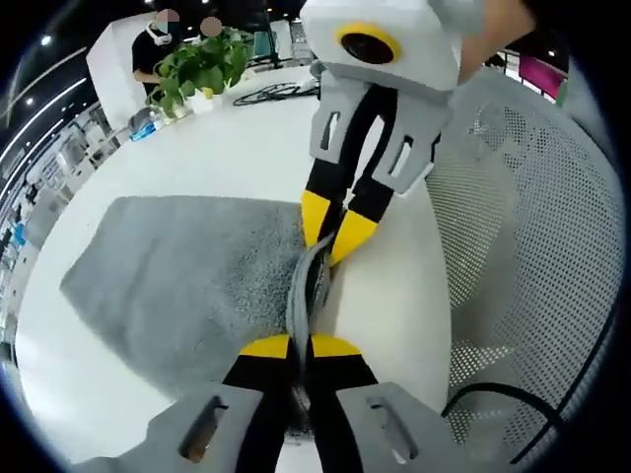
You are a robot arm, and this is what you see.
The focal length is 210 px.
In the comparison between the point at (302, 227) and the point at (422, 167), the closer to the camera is the point at (422, 167).
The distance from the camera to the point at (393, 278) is 142mm.
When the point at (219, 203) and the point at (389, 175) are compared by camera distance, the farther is the point at (219, 203).
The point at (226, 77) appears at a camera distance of 440mm.
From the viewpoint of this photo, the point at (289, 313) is 117mm away.
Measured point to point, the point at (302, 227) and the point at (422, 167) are 99mm apart.
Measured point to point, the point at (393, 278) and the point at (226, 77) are 664mm apart.
